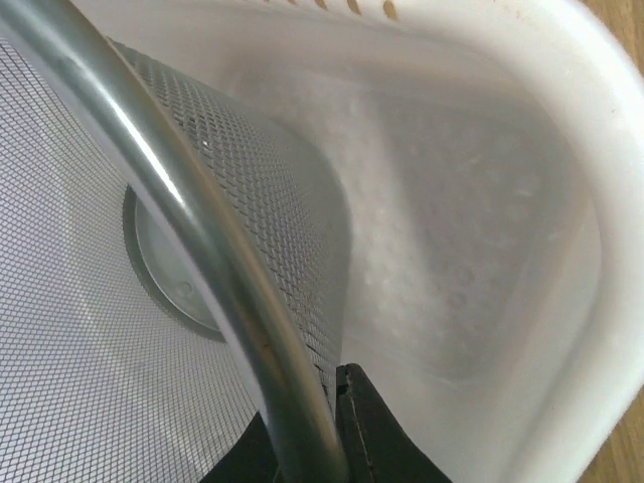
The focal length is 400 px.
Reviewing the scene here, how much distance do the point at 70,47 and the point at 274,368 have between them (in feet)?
0.179

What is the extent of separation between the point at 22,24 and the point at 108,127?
17 millimetres

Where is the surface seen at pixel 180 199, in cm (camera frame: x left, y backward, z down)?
(2.1, -5.8, -0.7)

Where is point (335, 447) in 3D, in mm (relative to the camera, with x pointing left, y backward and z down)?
(-2, -63, 32)

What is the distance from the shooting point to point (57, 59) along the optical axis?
0.054 m

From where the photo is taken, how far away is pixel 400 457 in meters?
0.054

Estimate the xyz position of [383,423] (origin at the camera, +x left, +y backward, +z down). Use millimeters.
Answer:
(-10, -64, 29)

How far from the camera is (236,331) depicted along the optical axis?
2.37 inches

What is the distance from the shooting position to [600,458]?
0.249 metres

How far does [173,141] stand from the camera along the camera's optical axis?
0.194ft

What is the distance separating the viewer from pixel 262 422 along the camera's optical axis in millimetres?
66

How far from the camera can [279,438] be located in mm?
59

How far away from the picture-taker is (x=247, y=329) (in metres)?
0.060

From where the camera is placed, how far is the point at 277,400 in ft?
0.199
